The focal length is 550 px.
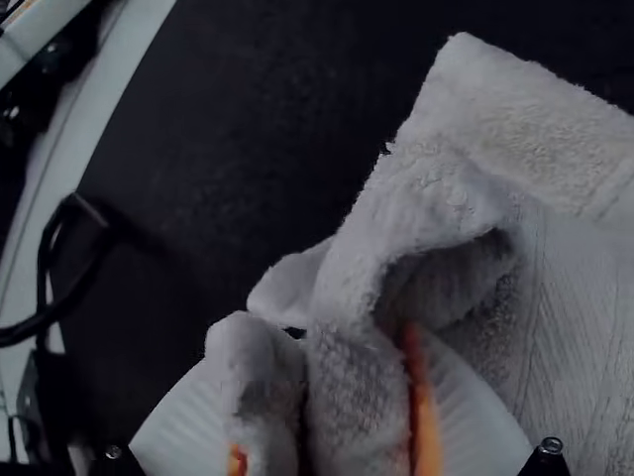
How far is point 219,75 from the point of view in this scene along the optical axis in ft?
1.046

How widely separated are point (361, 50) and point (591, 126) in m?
0.138

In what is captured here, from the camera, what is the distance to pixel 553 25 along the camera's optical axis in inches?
6.63

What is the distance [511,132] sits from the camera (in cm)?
13.6

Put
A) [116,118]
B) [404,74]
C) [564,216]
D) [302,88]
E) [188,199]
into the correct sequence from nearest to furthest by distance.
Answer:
[564,216] < [404,74] < [302,88] < [188,199] < [116,118]

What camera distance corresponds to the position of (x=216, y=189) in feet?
0.969

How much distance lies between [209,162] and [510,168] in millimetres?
205

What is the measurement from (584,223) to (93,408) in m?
0.373

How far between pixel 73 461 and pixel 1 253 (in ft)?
1.834

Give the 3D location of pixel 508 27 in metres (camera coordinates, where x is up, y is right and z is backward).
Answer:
(0.084, 0.070, -0.182)

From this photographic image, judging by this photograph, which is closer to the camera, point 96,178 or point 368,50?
point 368,50

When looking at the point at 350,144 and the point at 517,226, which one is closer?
the point at 517,226

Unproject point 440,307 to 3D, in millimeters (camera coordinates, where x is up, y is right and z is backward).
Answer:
(-15, 30, -140)

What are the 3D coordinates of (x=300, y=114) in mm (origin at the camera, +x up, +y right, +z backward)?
(64, -11, -257)

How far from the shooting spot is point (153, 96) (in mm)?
383

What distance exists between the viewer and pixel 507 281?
13.9 cm

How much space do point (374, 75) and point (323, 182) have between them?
0.172 feet

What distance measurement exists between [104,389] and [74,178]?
246mm

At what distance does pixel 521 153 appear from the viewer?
0.136 metres

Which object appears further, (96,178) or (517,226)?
(96,178)

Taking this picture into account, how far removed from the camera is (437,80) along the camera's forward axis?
0.491ft

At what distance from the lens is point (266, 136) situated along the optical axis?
0.272 m

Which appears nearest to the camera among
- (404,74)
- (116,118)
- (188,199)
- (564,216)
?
(564,216)
